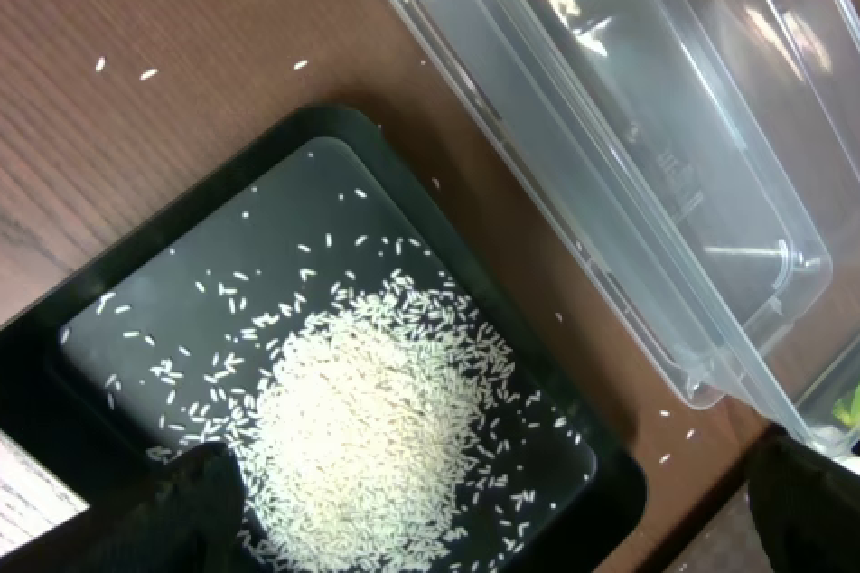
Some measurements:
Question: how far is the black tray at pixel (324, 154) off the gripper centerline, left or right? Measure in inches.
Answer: left by 3.2 inches

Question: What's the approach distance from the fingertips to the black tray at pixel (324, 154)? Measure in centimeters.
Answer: 20.9 centimeters

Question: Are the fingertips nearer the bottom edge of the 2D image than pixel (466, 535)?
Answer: no

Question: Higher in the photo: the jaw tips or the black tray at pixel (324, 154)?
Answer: the black tray at pixel (324, 154)

